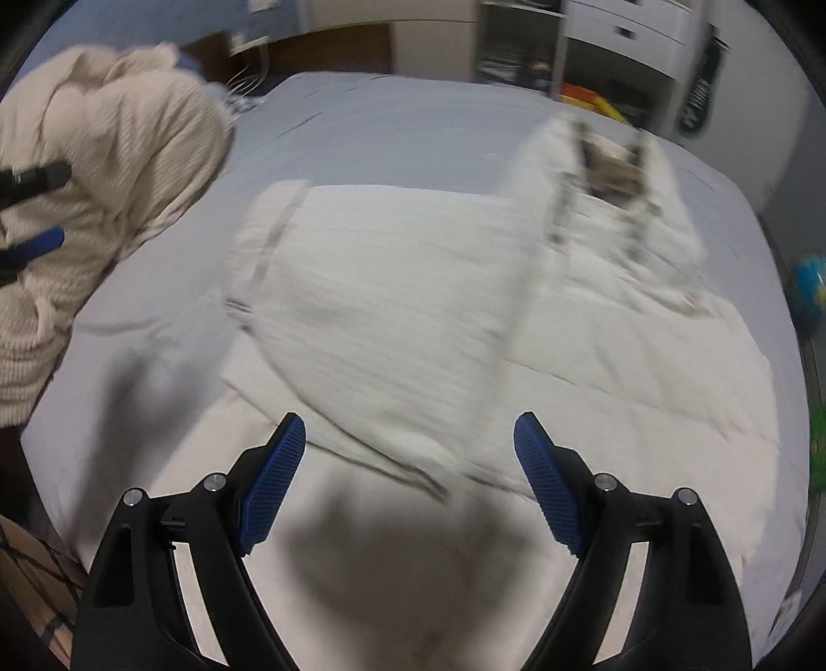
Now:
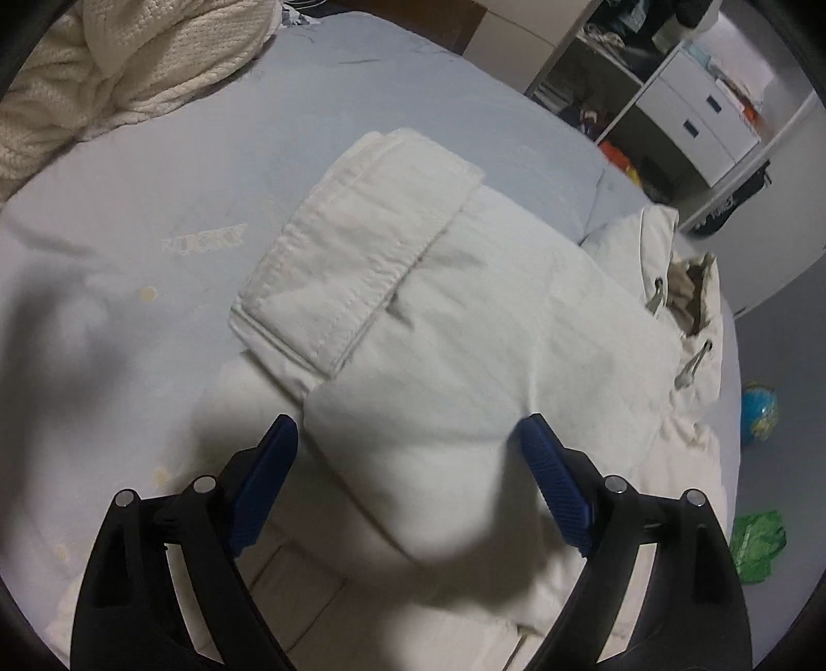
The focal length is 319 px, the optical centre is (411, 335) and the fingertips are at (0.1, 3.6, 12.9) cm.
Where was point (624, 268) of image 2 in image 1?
[528, 183]
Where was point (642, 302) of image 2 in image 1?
[554, 201]
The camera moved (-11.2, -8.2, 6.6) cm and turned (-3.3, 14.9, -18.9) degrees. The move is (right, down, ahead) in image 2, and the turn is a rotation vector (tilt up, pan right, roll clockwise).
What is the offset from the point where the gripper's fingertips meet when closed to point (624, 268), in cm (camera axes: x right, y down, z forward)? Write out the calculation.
Match in image 1: (528, 183)
Lens distortion: too large to triangulate
Depth by eye ≈ 26.0 cm
Right of the camera ≈ 21.2 cm
Down from the camera ≈ -6.7 cm
From the fingertips = (right, down, depth) − fingertips = (21.2, -6.7, 26.0) − (0.1, 3.6, 12.9) = (21.1, -10.3, 13.1) cm
Would closing now pinch that exact spot? no
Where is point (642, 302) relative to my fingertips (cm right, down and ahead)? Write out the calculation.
Match in image 1: (554, 201)
Lens distortion: too large to triangulate
Depth by eye ≈ 24.7 cm
Right of the camera ≈ 22.4 cm
Down from the camera ≈ -3.2 cm
From the fingertips = (right, down, depth) − fingertips = (22.4, -3.2, 24.7) − (0.1, 3.6, 12.9) = (22.3, -6.8, 11.8) cm
Would closing now pinch that exact spot? no
